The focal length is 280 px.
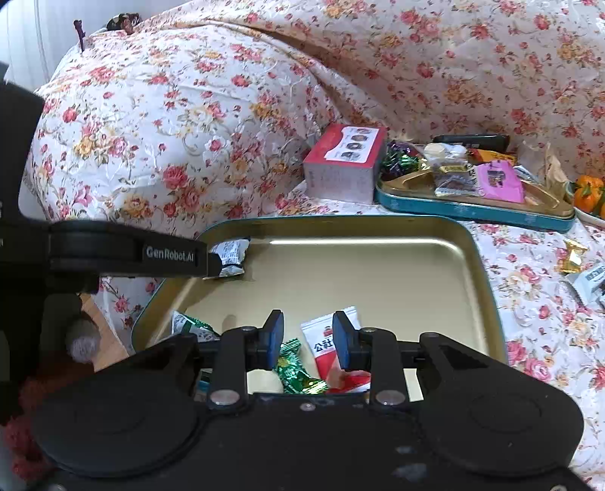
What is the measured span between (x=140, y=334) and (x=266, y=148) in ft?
0.917

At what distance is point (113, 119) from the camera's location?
236 mm

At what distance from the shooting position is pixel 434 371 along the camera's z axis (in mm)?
67

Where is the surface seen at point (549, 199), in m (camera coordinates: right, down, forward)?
(0.329, -0.067, 0.278)

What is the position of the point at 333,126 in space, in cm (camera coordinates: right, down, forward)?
(4.1, -20.9, 45.3)

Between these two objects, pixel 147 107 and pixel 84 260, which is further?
pixel 147 107

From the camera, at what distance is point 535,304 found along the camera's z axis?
207 mm

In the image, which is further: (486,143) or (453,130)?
(453,130)

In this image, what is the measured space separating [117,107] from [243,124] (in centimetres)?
16.3

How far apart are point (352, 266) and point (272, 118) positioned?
0.229 m

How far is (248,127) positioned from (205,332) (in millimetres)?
248

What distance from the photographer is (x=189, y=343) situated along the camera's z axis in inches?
3.16

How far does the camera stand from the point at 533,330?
7.42 inches

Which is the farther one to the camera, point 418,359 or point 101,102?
point 101,102

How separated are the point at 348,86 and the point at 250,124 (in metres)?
0.213

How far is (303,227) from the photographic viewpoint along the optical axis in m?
0.331

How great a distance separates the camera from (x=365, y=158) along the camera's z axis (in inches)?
14.29

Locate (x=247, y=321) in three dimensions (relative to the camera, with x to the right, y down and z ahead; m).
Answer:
(-0.059, 0.070, 0.259)

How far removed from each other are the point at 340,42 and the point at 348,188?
0.251 metres

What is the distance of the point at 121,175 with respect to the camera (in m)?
0.232

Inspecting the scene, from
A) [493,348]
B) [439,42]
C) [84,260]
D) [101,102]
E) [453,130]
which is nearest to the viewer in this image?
[84,260]

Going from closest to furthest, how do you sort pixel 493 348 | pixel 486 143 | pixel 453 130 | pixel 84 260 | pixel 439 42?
pixel 84 260 < pixel 493 348 < pixel 439 42 < pixel 486 143 < pixel 453 130

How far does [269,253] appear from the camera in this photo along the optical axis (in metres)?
0.333
